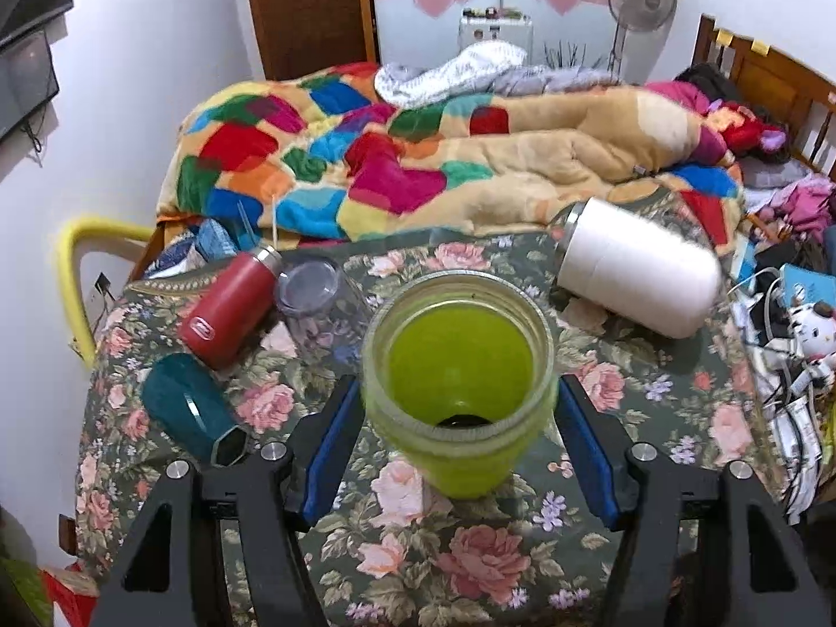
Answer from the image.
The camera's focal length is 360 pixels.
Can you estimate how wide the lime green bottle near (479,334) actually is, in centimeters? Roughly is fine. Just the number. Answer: 6
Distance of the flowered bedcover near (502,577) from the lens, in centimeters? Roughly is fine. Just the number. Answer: 18
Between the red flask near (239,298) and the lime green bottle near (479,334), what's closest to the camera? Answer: lime green bottle
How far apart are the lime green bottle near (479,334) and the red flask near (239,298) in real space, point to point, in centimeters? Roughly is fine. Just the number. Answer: 26
